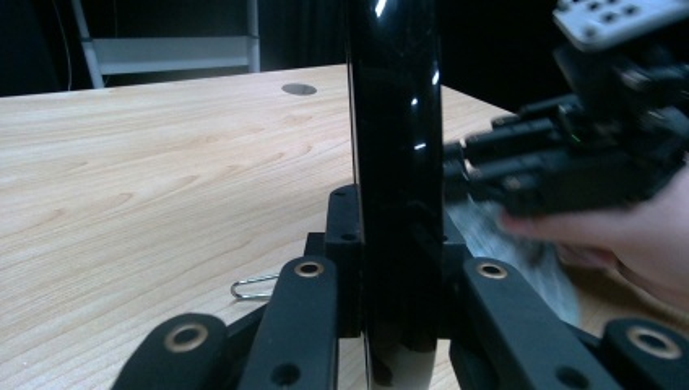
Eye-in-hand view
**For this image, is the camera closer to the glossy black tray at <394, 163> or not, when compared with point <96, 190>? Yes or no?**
Yes.

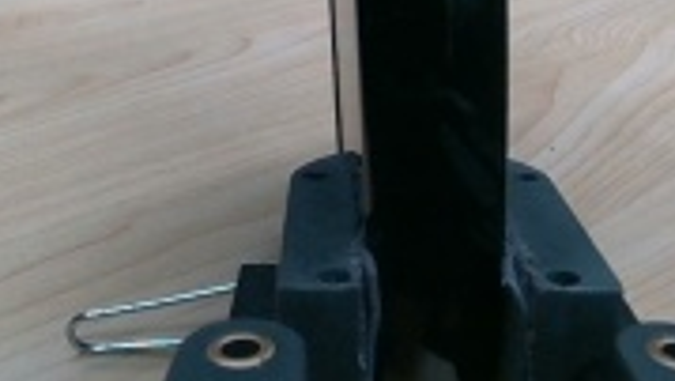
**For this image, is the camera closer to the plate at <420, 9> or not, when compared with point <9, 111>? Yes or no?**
Yes.

